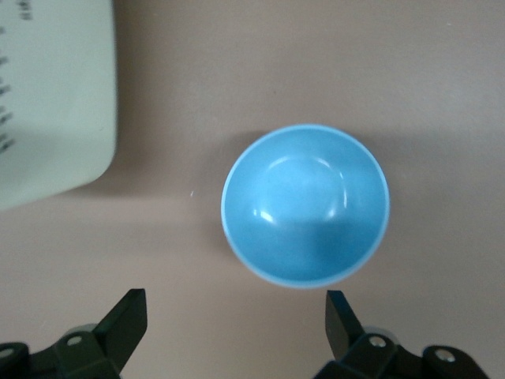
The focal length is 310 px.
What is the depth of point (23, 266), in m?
0.294
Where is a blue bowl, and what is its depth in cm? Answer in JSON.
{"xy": [305, 199], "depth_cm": 26.9}
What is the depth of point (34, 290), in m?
0.297
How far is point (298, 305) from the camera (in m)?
0.291
